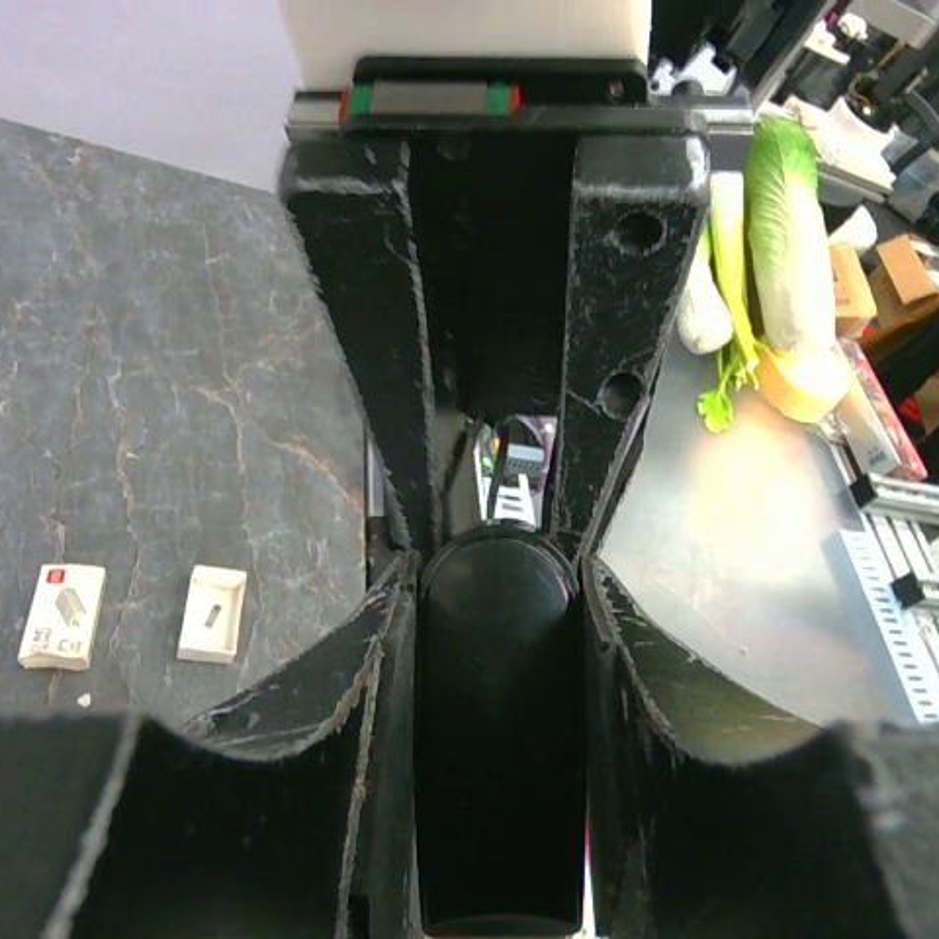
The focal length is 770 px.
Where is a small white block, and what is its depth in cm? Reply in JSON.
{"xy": [218, 587], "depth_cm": 45.3}
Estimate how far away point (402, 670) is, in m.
0.090
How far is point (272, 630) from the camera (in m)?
0.459
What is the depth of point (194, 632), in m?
0.434
